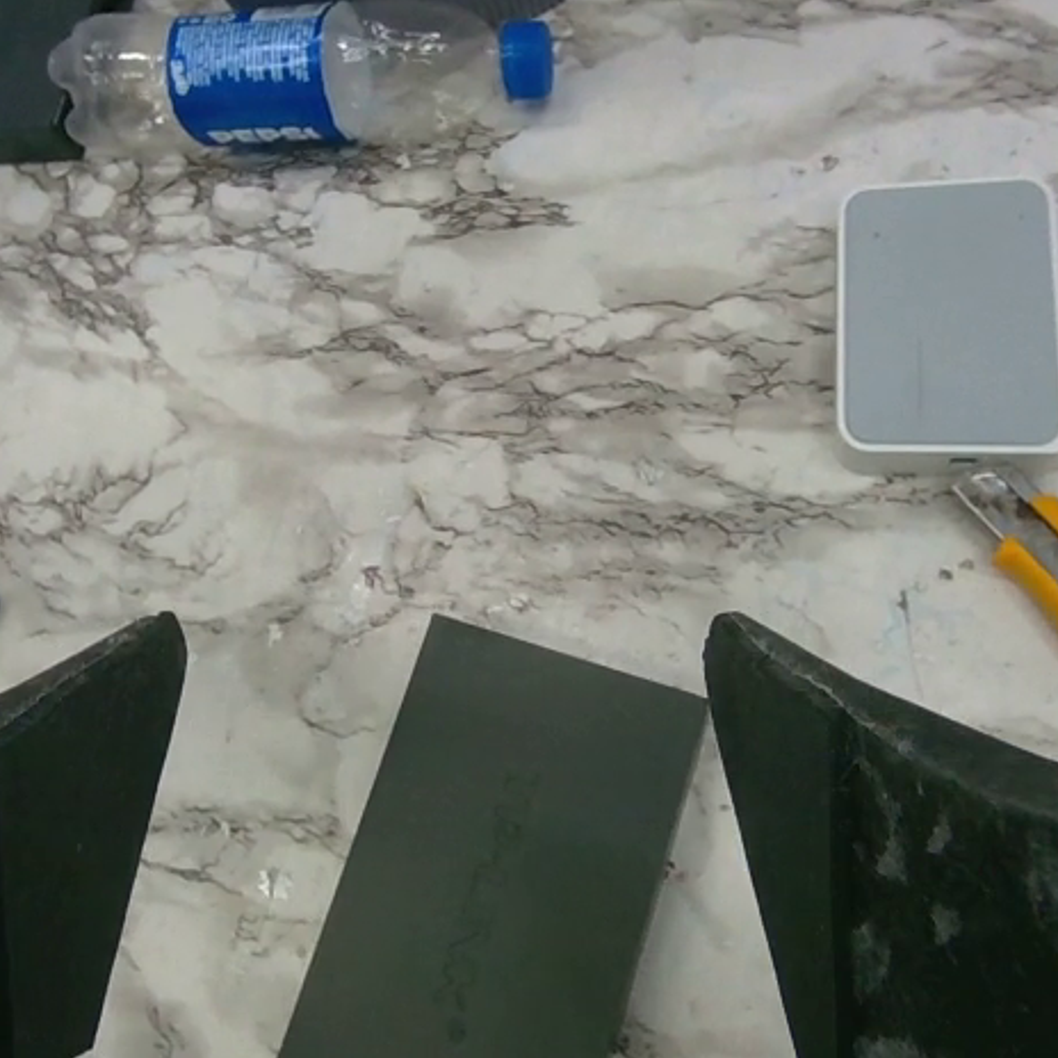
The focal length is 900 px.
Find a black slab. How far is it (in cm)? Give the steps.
Location: (505, 858)
Opposite edges: (355, 837), (647, 927)
Size in pixels = sqrt((647 - 355)**2 + (927 - 837)**2) = 306 px
Physical size ~ 9.9 cm
Depth = focal length * physical size / size in pixels = 900 * 9.9 / 306 = 29.1 cm
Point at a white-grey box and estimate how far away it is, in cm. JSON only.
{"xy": [949, 315], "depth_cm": 30.0}
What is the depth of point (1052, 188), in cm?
32.4
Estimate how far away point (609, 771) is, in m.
0.29
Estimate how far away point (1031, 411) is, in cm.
28.3
